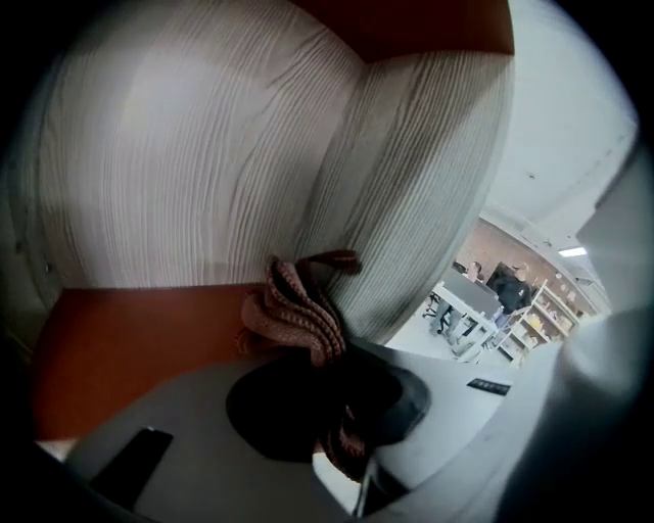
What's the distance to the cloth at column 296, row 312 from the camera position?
The distance from the camera to the cloth at column 296, row 312 is 3.6 inches.
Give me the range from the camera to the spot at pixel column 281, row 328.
The camera sees the spot at pixel column 281, row 328 at a depth of 3.6 inches.
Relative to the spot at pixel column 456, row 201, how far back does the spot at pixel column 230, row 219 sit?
The extra depth of the spot at pixel column 230, row 219 over the spot at pixel column 456, row 201 is 1.9 inches.
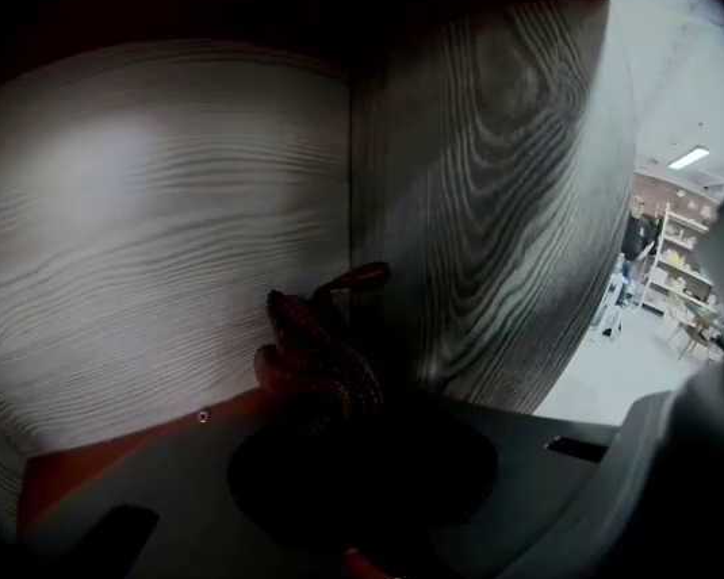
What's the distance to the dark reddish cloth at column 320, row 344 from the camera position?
The distance from the camera to the dark reddish cloth at column 320, row 344 is 3.8 inches.
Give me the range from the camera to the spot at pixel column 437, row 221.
The camera sees the spot at pixel column 437, row 221 at a depth of 3.4 inches.
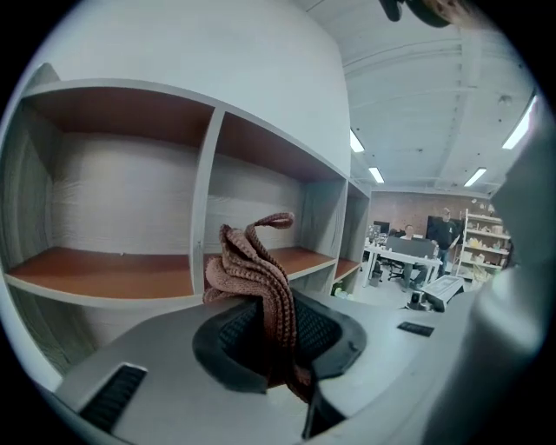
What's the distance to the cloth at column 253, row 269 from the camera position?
The distance from the camera to the cloth at column 253, row 269 is 3.5 inches.
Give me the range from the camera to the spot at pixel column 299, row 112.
The camera sees the spot at pixel column 299, row 112 at a depth of 14.1 inches.
